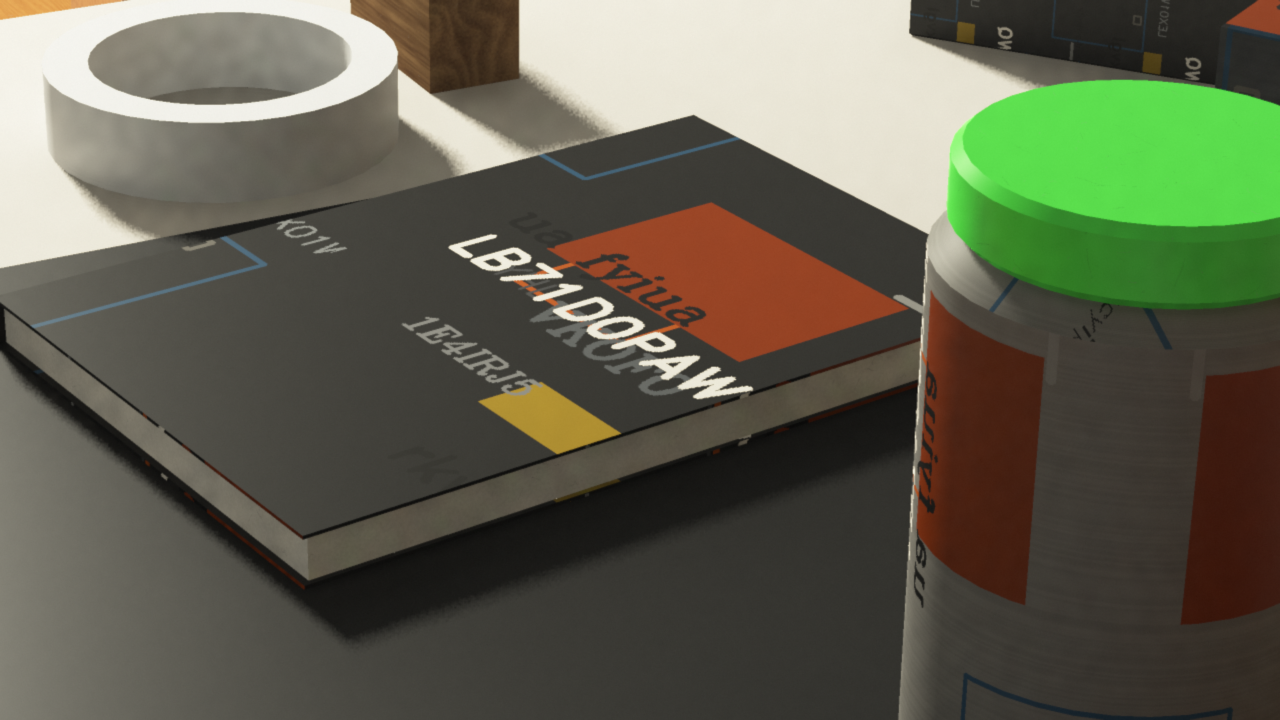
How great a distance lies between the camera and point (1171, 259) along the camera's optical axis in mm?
533

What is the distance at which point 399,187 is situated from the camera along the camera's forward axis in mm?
918

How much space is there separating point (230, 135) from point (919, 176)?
196 mm

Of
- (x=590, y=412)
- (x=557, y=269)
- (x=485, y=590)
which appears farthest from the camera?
(x=557, y=269)

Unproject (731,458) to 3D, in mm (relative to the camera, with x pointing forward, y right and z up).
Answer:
(769, 22, -23)

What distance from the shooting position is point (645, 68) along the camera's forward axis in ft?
3.298

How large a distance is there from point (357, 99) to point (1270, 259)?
42.4cm

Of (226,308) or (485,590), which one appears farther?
(226,308)

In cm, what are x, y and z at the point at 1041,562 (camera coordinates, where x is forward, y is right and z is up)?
(56.0, 6.9, -3.5)

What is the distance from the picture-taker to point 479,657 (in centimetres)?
68.6

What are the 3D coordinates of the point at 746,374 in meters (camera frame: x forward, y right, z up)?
(0.779, 0.025, -0.003)

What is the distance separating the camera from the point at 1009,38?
102.1 cm

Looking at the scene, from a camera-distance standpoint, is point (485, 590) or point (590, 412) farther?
point (590, 412)

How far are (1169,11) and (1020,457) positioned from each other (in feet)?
1.536

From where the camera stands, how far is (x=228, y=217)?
2.942ft

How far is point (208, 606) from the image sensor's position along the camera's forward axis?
2.309ft

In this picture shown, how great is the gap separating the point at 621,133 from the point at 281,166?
96 mm

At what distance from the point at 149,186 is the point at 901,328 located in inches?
9.01

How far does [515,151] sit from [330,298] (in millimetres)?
142

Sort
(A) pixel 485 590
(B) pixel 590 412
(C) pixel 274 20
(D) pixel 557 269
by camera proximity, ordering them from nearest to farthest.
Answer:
1. (A) pixel 485 590
2. (B) pixel 590 412
3. (D) pixel 557 269
4. (C) pixel 274 20

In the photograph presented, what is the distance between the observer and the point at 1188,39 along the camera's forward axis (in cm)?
99.7

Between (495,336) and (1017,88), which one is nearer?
(495,336)

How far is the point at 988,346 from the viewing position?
0.552 meters
